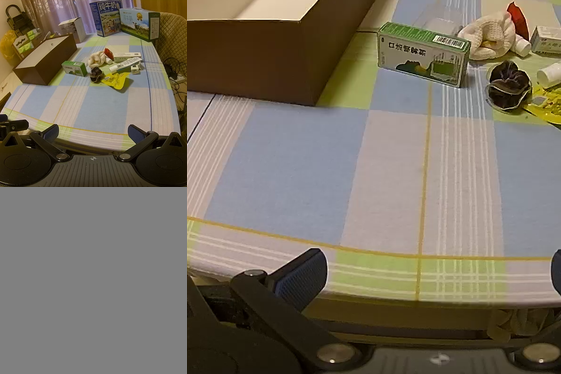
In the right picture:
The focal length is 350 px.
[request] Between the green carton at pixel (423, 55) and the brown box at pixel (270, 24), which is further from where the shot was taken?
(A) the green carton
(B) the brown box
[reply] A
[request] Between the point at (357, 294) and the white cloth at pixel (491, 36), which is further from where the shot was taken?
(A) the white cloth at pixel (491, 36)
(B) the point at (357, 294)
[reply] A
[request] Is the dark scrunchie at pixel (508, 85) nearer to the camera than the point at (377, 78), or the other way round?
(A) the dark scrunchie at pixel (508, 85)
(B) the point at (377, 78)
[reply] A
[request] What is the direct line distance between the red packet at pixel (517, 15) and the dark scrunchie at pixel (508, 85)?
(A) 15.8 centimetres
(B) 22.4 centimetres
[reply] A
